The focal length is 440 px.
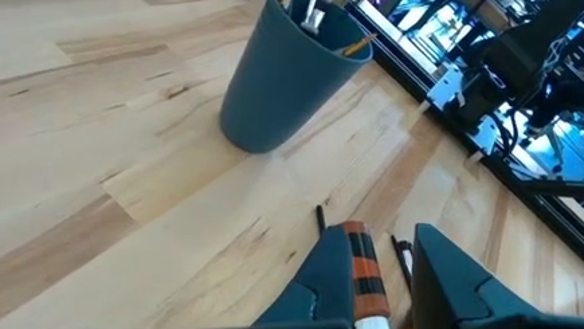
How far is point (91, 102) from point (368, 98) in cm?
33.6

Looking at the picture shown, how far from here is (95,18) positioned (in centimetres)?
38.2

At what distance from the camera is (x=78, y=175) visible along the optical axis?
280mm

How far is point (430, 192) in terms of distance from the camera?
489mm

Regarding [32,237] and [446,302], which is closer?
[446,302]

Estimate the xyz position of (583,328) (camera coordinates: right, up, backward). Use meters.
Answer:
(0.025, -0.014, -0.034)

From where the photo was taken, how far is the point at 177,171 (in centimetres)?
32.2

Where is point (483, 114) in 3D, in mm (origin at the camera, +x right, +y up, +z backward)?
(278, 72, -606)

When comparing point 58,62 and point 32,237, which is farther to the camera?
point 58,62

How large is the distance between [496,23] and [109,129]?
67.48 inches

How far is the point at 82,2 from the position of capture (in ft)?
1.264

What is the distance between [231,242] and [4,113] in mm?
159

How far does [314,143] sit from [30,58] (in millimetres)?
238

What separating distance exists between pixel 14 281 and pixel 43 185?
0.060m

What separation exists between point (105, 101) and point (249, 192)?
0.122 meters

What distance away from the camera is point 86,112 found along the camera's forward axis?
0.314 metres

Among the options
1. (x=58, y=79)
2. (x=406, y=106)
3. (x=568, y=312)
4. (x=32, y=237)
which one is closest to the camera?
(x=32, y=237)

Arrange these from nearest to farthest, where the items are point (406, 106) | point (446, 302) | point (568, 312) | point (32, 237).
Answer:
point (446, 302), point (32, 237), point (568, 312), point (406, 106)

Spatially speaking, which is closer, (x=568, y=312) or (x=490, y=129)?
(x=568, y=312)

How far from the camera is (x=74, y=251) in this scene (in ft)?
0.818

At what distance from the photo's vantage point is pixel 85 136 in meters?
0.301

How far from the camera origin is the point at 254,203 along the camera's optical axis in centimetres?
33.9

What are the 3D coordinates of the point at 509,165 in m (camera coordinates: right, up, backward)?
(0.320, -0.002, -0.611)
